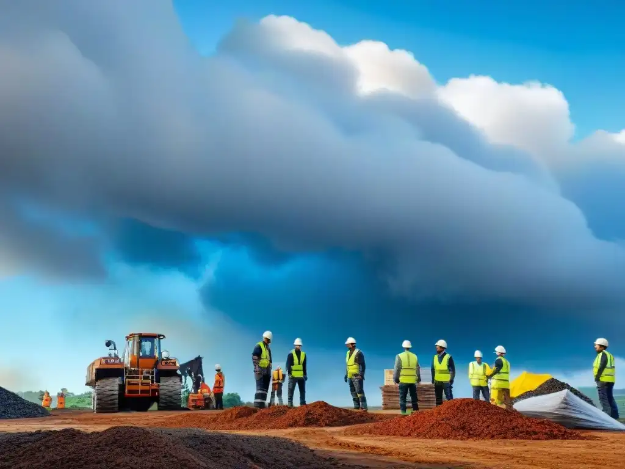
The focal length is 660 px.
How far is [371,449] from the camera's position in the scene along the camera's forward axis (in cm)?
1205

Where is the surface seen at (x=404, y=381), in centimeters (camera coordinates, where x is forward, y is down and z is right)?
(1827, 404, 253)

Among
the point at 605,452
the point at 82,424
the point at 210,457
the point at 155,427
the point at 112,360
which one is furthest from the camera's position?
the point at 112,360

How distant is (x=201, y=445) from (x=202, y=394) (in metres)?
18.1

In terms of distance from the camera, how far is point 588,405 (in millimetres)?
16281

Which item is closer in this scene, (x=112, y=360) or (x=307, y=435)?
(x=307, y=435)

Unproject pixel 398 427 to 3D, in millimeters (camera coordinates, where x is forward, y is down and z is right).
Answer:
(14828, 4299, 1914)

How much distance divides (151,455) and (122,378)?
19.4 m

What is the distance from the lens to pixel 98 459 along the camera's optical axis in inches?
317

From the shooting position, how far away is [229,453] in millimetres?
9648

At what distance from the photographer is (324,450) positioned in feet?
39.0

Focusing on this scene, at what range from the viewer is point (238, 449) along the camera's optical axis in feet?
33.0

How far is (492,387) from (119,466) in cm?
1322

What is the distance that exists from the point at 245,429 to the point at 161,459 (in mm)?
8842

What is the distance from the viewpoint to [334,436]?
573 inches

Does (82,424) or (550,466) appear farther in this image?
(82,424)

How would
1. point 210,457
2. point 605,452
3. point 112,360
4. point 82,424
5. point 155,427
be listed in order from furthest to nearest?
point 112,360 > point 82,424 > point 155,427 > point 605,452 > point 210,457

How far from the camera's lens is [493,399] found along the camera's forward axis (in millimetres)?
19266

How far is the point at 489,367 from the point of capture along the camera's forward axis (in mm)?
18656

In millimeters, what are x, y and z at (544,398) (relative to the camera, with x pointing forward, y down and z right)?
(16406, 4048, 5721)

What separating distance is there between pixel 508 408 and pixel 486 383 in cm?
134

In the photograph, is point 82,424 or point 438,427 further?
point 82,424

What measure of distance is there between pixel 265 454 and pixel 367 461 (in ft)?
5.56
